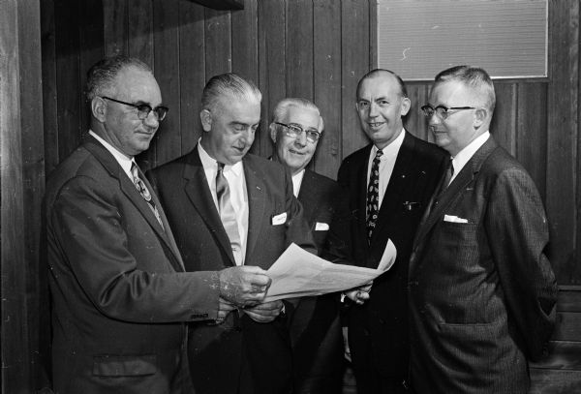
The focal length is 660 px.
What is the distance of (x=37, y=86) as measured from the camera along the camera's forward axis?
2027mm

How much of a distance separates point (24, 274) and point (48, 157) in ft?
8.37

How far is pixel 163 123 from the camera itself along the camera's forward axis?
408cm

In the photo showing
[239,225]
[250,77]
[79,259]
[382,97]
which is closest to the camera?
[79,259]

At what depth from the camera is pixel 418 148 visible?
313cm

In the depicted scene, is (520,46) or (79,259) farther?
(520,46)

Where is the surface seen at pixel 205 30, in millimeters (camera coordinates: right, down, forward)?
(-510, -1002, 3998)

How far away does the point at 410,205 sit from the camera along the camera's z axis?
2.96 m

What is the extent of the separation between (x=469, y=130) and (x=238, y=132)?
90 cm

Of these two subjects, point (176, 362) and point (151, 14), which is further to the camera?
point (151, 14)

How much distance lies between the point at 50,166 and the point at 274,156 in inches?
71.5

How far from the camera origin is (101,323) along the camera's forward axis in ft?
6.45

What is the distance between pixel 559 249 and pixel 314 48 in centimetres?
177

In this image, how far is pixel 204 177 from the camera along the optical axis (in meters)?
2.56

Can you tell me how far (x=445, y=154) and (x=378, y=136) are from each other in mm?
329

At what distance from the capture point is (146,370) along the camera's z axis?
2006 mm

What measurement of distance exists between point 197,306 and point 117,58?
0.87 metres

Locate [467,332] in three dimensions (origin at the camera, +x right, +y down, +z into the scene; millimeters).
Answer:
(630, 483, 2369)

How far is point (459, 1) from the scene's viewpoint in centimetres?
371

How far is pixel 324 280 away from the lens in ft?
7.06

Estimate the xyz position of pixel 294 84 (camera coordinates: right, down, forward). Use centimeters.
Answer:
(3, -66, 390)

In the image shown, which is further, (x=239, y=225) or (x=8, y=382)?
(x=239, y=225)

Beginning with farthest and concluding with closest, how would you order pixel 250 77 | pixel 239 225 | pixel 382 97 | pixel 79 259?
pixel 250 77 > pixel 382 97 > pixel 239 225 > pixel 79 259
